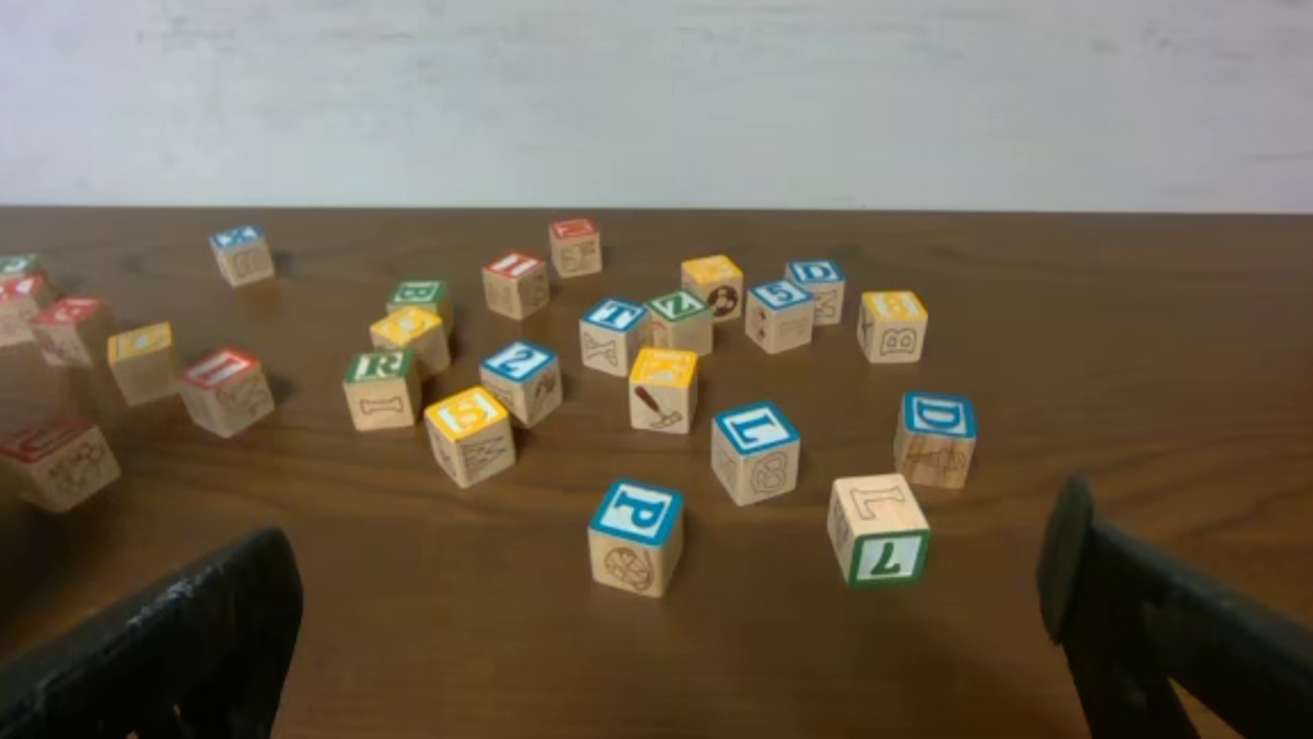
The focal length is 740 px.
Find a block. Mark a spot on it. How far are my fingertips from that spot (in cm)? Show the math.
Where the fingertips would meet: at (664, 597), depth ≈ 9.5 cm
Block: at (634, 534), depth ≈ 28.0 cm
Forward = object depth - fingertip depth = 28.0 - 9.5 = 18.5 cm
Right of the fingertips ≈ -1.1 cm
Down from the fingertips ≈ 4.4 cm
Total distance = √(forward² + right² + down²) = √(18.5² + (-1.1)² + 4.4²) = 19.0 cm
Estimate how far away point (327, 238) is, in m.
0.586
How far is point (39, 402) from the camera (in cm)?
41.0
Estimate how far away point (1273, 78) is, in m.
0.554
